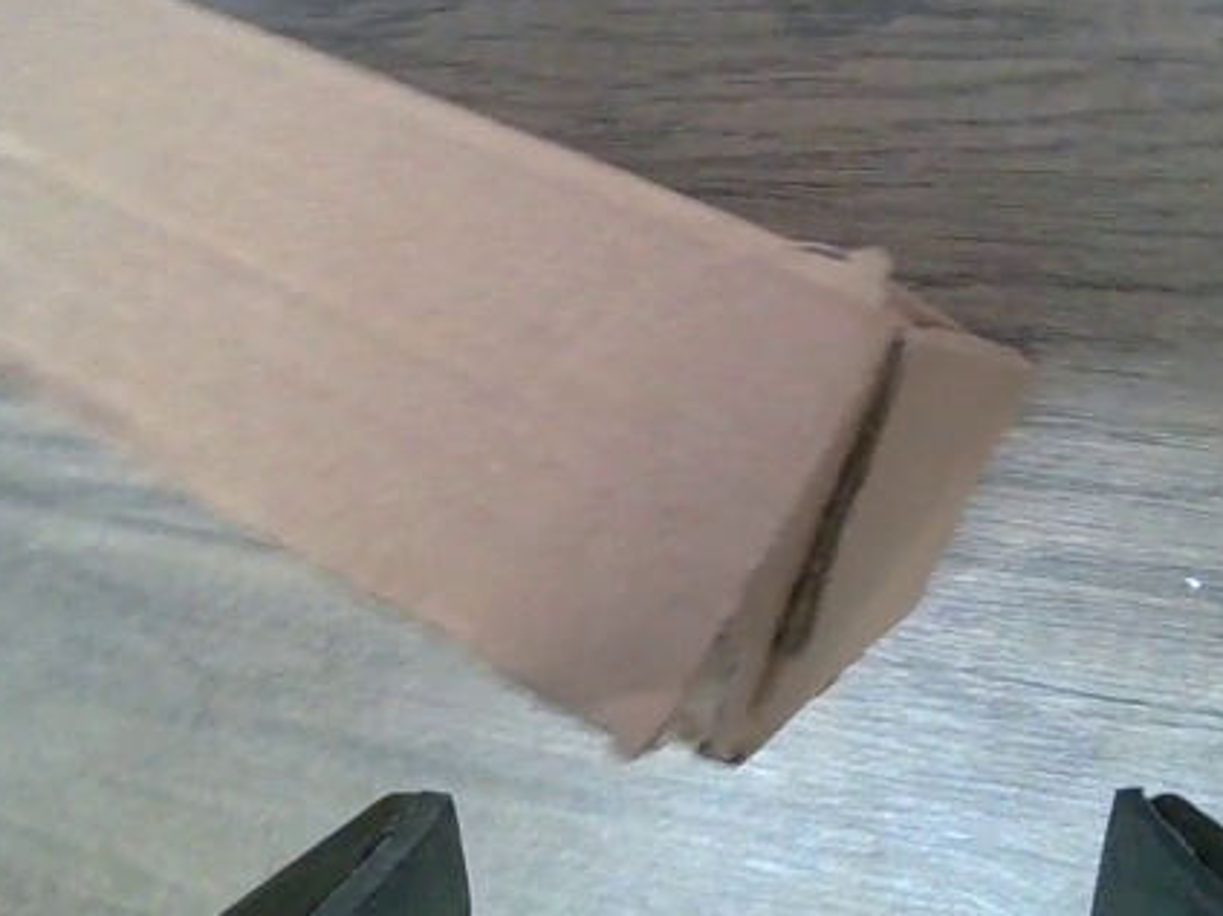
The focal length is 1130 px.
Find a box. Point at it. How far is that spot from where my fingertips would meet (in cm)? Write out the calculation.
Where the fingertips would meet: pixel (782, 860), depth: about 9.5 cm
Box: pixel (649, 446), depth: about 10.2 cm
Forward = object depth - fingertip depth = 10.2 - 9.5 = 0.7 cm
Right of the fingertips: about -1.2 cm
Down from the fingertips: about -3.5 cm
Total distance = sqrt(forward^2 + right^2 + down^2) = sqrt(0.7^2 + (-1.2)^2 + (-3.5)^2) = 3.8 cm
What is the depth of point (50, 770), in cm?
28.0
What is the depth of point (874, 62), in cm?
20.0
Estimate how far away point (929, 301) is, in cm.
19.9
